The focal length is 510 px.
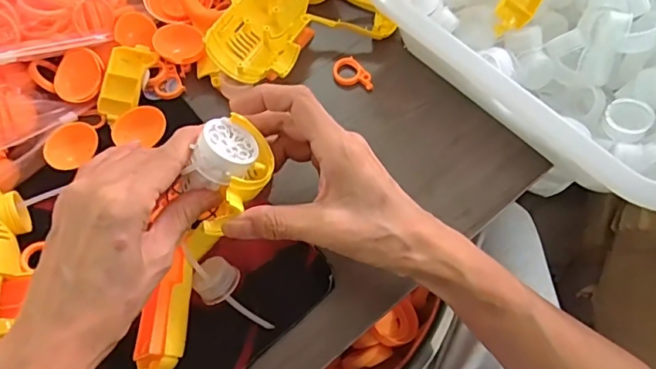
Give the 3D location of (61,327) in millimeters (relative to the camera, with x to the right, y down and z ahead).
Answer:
(-128, 69, 244)

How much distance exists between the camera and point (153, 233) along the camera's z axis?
281mm

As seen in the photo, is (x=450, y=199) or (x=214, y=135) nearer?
(x=214, y=135)

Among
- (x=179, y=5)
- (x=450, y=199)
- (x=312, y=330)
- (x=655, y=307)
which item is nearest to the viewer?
(x=312, y=330)

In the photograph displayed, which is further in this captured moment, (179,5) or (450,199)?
(179,5)

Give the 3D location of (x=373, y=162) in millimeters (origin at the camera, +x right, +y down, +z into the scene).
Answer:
(27, -13, 295)

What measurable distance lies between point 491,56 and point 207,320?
29.9 cm

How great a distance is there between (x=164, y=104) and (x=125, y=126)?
39mm

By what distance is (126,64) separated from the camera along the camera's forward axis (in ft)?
1.394

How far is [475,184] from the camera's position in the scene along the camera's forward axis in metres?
0.400

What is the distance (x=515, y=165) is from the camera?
39.7 centimetres

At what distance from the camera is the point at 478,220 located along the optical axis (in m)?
0.398

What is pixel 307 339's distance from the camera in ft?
1.182

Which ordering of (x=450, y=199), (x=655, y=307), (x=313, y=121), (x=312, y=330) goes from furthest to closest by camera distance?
(x=655, y=307), (x=450, y=199), (x=312, y=330), (x=313, y=121)

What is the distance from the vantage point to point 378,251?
28.4cm

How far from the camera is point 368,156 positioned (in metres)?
0.294

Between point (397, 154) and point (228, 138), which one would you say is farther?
point (397, 154)

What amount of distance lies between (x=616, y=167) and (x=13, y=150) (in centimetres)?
44.4

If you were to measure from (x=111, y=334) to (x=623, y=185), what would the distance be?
0.300 metres

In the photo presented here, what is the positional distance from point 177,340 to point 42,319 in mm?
86

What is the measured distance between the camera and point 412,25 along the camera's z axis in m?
0.357

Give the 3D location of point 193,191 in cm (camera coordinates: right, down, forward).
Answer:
(-8.1, 0.4, 30.5)

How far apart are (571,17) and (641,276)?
1.050 feet
